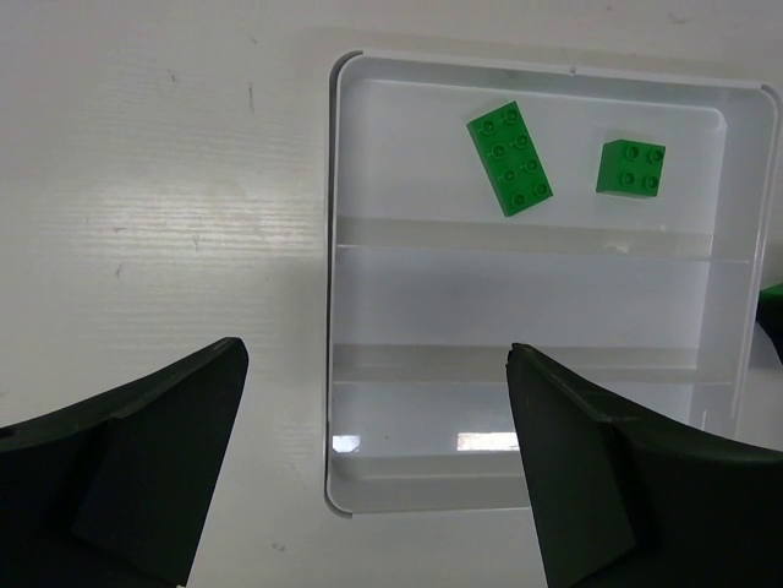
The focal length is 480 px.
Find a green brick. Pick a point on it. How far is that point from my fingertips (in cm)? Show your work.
Where the fingertips would meet: pixel (371, 352), depth ≈ 14.9 cm
Green brick: pixel (502, 135), depth ≈ 29.5 cm
Forward = object depth - fingertip depth = 29.5 - 14.9 = 14.6 cm
Right of the fingertips ≈ 7.4 cm
Down from the fingertips ≈ -11.7 cm
Distance = √(forward² + right² + down²) = √(14.6² + 7.4² + (-11.7)²) = 20.1 cm
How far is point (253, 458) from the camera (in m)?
0.318
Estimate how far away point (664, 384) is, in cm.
34.1
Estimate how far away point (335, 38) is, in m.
0.288
